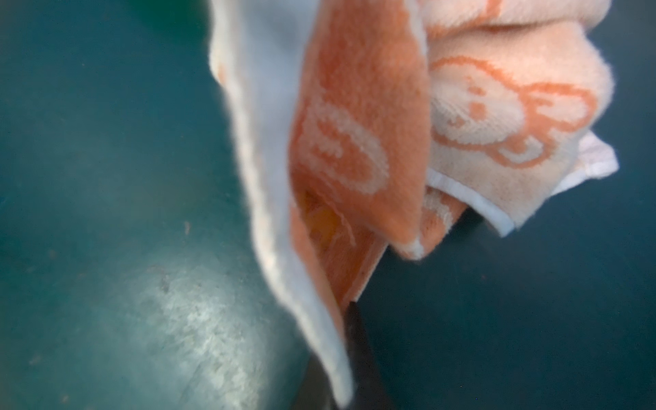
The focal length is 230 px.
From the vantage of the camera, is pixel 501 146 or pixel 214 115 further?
pixel 214 115

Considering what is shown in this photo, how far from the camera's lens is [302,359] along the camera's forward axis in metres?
0.098

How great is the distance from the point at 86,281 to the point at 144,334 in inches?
1.48

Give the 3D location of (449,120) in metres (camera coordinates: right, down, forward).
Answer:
(0.045, -0.025, 0.087)

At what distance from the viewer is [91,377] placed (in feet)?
0.316

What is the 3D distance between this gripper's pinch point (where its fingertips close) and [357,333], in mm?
20

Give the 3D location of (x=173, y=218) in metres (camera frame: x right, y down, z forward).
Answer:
(-0.078, 0.012, 0.114)

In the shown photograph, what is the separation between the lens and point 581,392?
94 millimetres

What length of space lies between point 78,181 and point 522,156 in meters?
0.209

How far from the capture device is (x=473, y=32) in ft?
0.297

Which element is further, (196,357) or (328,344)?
(196,357)

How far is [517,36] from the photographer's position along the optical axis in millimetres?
90

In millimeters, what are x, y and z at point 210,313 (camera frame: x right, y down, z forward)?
(-53, 51, 103)

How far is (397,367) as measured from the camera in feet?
0.316

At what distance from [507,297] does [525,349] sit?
0.064 feet

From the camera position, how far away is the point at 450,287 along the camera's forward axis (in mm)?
105

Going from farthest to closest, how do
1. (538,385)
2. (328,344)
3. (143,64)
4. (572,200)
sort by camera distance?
(143,64), (572,200), (538,385), (328,344)

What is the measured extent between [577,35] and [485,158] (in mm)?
58

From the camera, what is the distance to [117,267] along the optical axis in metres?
0.108

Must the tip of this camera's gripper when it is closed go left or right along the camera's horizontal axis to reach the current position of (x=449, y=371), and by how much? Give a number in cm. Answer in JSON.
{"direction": "right", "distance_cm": 5.1}

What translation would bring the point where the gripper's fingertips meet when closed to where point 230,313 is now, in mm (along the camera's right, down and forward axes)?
(-43, 1, 8)

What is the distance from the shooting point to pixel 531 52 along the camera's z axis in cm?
9.0

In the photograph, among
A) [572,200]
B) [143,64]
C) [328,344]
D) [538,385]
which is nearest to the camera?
[328,344]

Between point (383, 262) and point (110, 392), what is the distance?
0.125 metres

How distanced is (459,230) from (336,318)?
7.2cm

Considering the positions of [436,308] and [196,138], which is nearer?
[436,308]

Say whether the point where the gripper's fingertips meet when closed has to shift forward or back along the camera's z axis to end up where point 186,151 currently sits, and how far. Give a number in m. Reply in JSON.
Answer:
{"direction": "forward", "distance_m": 0.030}
